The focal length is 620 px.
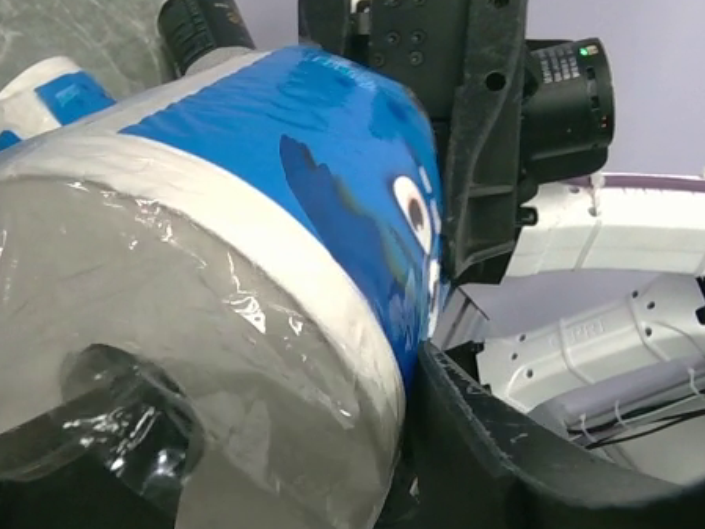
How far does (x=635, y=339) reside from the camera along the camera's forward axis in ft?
1.589

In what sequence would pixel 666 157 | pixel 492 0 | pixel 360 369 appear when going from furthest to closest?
pixel 666 157, pixel 492 0, pixel 360 369

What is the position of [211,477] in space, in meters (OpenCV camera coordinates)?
(-0.027, 0.041, 0.115)

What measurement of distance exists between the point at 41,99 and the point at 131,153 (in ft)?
1.413

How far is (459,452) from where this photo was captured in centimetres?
9.4

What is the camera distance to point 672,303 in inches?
18.60

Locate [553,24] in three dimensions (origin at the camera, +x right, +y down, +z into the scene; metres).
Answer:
(0.222, -0.266, 0.693)

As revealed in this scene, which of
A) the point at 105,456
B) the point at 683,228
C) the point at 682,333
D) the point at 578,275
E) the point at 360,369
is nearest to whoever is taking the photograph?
the point at 105,456

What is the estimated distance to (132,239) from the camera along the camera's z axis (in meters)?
0.097

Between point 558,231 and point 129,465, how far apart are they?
32.5cm

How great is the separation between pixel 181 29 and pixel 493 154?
0.576 meters

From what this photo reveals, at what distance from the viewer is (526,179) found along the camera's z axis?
0.336m

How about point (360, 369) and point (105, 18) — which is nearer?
point (360, 369)

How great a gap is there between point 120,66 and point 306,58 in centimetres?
60.2

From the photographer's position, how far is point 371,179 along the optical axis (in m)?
0.138

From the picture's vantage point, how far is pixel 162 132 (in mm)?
108

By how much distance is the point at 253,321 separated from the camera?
0.100 metres

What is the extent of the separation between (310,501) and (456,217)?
99mm

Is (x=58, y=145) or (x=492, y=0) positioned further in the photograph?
(x=492, y=0)

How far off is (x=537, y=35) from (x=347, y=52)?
0.539m

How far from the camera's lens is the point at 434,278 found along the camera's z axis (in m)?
0.163

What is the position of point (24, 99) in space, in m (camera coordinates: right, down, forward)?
(-0.251, -0.126, 0.460)

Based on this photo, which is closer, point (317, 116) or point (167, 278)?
point (167, 278)
